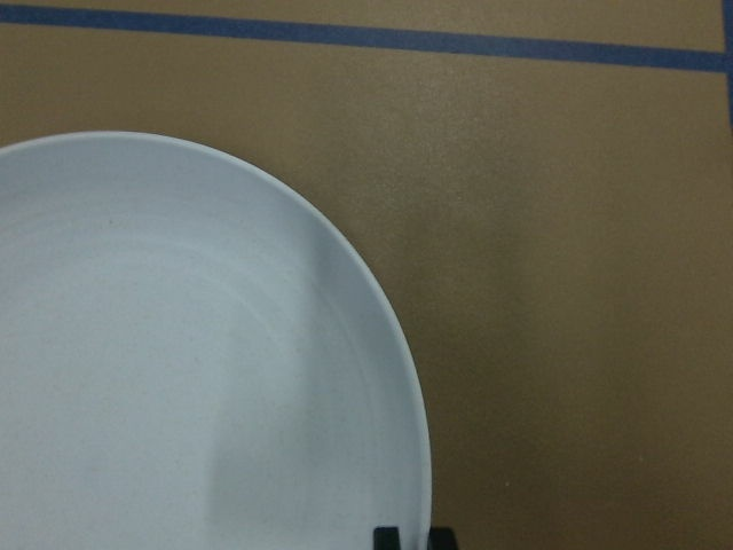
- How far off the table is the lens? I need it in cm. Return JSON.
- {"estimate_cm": 19.3}
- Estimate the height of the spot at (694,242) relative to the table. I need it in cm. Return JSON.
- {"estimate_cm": 0.0}
